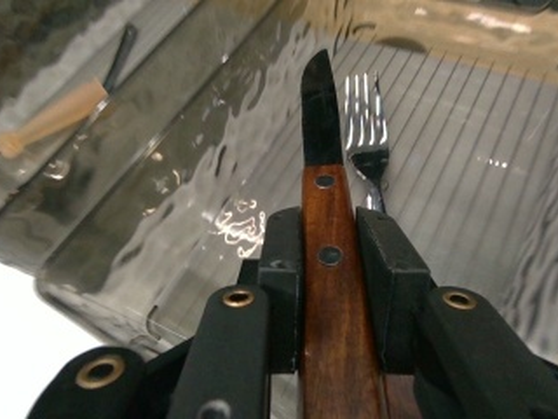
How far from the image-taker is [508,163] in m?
0.206

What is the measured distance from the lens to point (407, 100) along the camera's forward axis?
0.239 metres

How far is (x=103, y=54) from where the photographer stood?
1.029 feet

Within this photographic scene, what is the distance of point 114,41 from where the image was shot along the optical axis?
0.320 meters

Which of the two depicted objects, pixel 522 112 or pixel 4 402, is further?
pixel 522 112

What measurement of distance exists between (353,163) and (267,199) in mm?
54

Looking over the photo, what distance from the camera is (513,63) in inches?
9.27

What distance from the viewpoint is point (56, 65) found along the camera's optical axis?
0.307 metres

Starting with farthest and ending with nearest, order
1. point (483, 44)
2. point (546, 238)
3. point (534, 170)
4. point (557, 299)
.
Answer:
1. point (483, 44)
2. point (534, 170)
3. point (546, 238)
4. point (557, 299)

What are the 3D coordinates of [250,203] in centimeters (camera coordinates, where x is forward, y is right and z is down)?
(22.0, -1.6, -0.3)

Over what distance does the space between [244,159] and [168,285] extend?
3.25 inches

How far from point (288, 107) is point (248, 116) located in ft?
0.123

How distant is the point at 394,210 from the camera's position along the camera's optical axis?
204 mm

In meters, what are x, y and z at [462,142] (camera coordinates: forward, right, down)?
(0.217, 0.107, -0.039)

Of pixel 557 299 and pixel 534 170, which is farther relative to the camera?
pixel 534 170

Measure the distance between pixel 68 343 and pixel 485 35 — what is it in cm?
30.4

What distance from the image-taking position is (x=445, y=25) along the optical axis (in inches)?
9.66

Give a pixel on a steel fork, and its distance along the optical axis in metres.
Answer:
(367, 131), 0.230 metres

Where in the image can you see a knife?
(325, 227)
